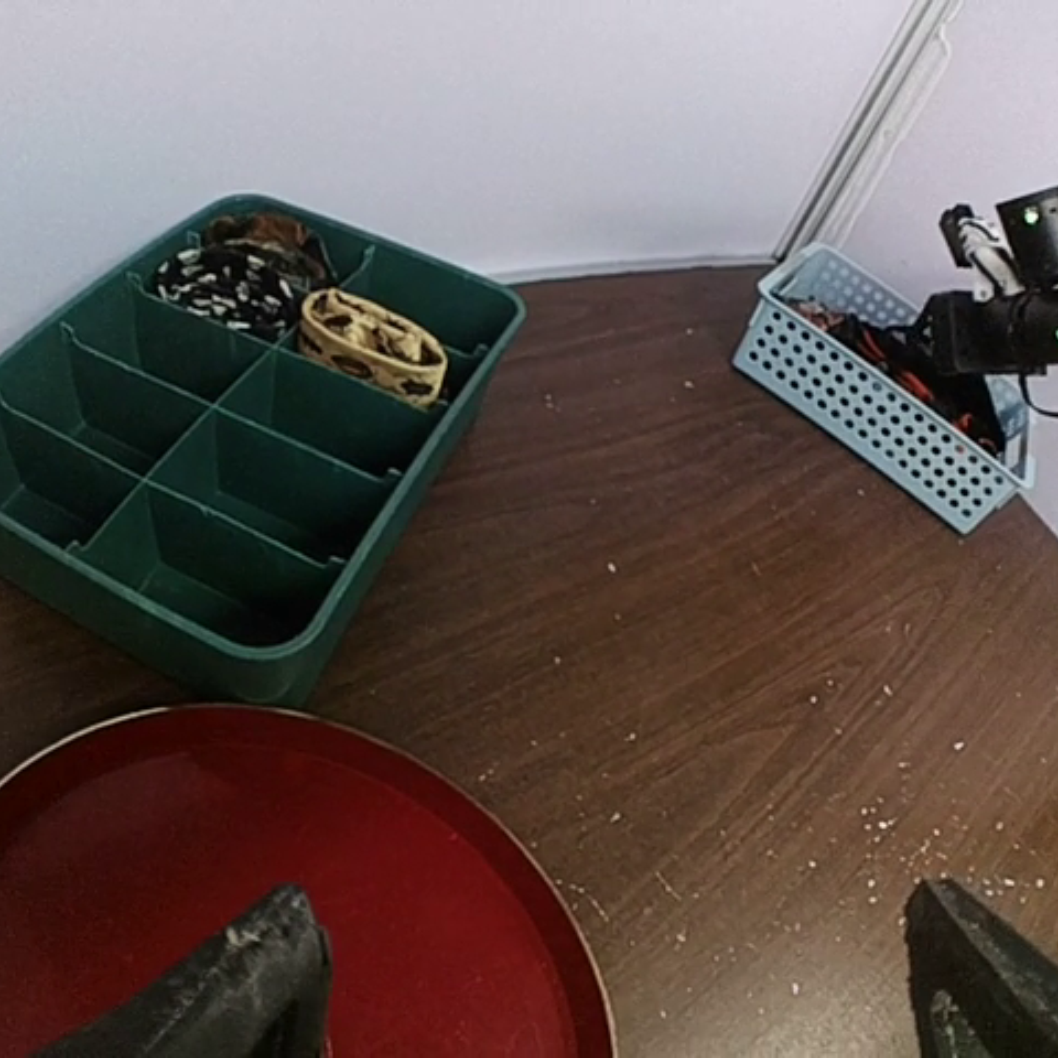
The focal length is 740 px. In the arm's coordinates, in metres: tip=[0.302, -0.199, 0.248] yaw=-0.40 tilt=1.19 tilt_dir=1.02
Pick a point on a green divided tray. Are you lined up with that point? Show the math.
Green divided tray: pixel (170, 479)
Spot straight below the gripper: (433, 1030)
Error right in the image: about -0.171 m
Error up in the image: about 0.214 m
Image right, in the arm's axes = (cos(yaw), sin(yaw)) = (cos(-0.40), sin(-0.40)) = (0.921, -0.389)
Image up, in the arm's axes = (-sin(yaw), cos(yaw)) = (0.389, 0.921)
Move = error right * image right + error up * image up = -0.171 * (0.921, -0.389) + 0.214 * (0.389, 0.921) = (-0.074, 0.264) m
Goal = tip + move = (0.302, -0.199) + (-0.074, 0.264) = (0.228, 0.065) m
Distance to move = sqrt((-0.074)^2 + 0.264^2) = 0.274 m
Lined up (within 0.02 m)? 0.274 >= 0.02, so no
